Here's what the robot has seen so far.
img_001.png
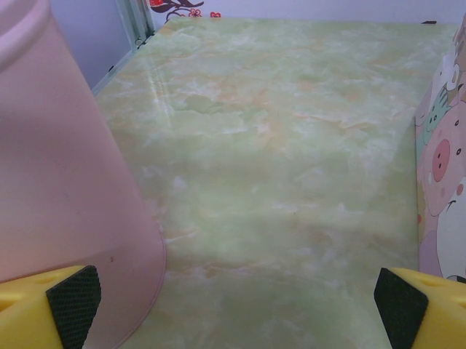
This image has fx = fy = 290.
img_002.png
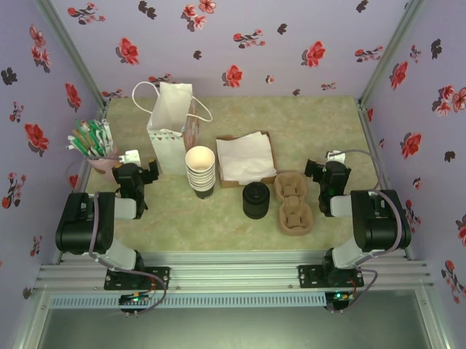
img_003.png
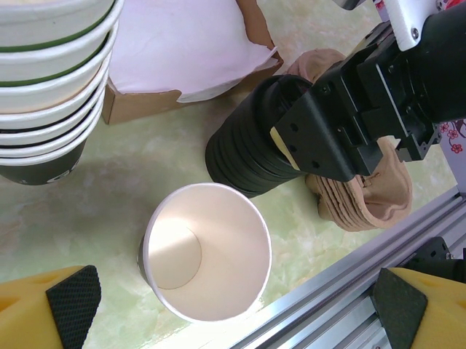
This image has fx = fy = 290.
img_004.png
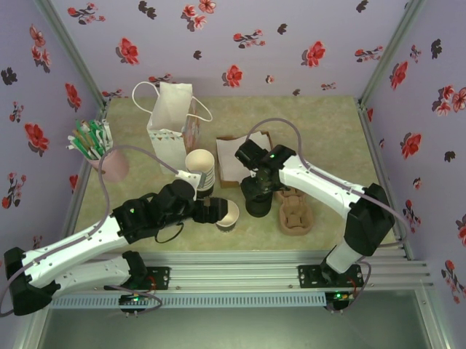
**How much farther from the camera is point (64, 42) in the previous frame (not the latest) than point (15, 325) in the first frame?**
0.025 m

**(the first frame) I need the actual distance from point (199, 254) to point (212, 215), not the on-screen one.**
0.028 m

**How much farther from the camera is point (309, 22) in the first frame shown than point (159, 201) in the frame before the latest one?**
0.102 m

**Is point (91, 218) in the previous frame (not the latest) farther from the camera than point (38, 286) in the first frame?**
yes

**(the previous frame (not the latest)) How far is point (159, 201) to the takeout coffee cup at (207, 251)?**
0.068 m

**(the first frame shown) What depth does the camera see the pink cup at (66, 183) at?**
0.084 m

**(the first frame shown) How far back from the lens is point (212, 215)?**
0.192 m

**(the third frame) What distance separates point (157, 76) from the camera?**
0.284 m

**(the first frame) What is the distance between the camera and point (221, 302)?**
0.155 m

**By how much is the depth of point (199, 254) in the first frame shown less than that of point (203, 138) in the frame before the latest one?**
0.153 m

